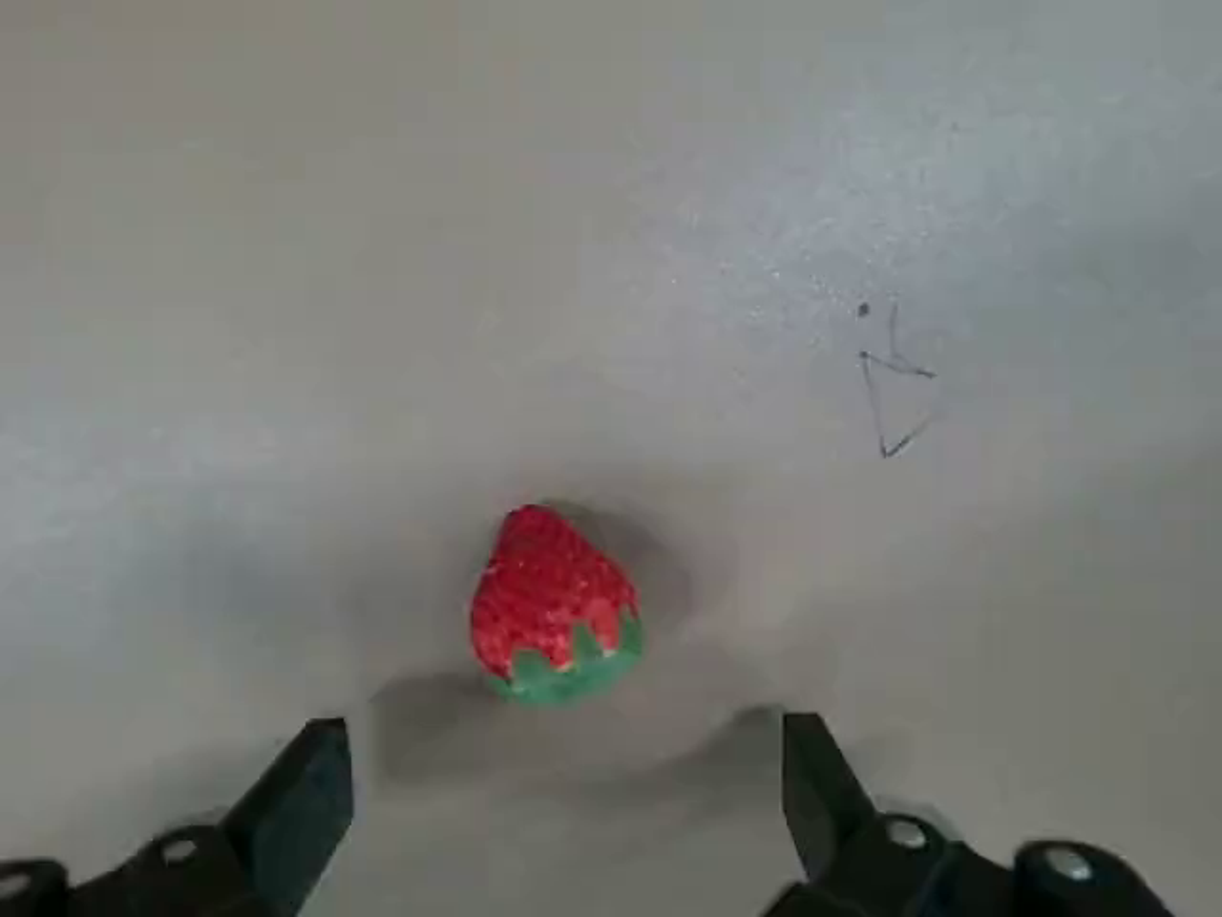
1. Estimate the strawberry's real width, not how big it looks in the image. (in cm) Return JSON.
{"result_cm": 3.2}
